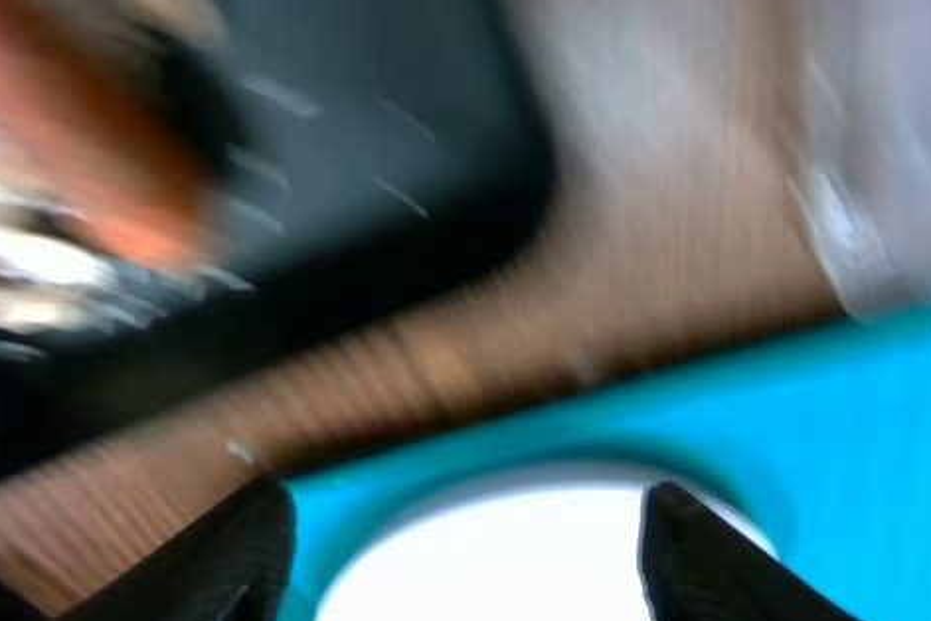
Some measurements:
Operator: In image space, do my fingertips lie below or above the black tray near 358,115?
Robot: In the 2D image, the fingertips are below the black tray near 358,115.
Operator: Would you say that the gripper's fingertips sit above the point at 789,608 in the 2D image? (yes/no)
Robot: Yes.
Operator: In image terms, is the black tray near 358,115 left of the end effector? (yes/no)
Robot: yes
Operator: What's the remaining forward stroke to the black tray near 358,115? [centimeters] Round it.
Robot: The along-axis distance from the fingertips to the black tray near 358,115 works out to 8 centimeters.
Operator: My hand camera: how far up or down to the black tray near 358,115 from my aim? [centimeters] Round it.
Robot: Relative to where the jaws point in the wrist view, the black tray near 358,115 is 4 centimeters up.
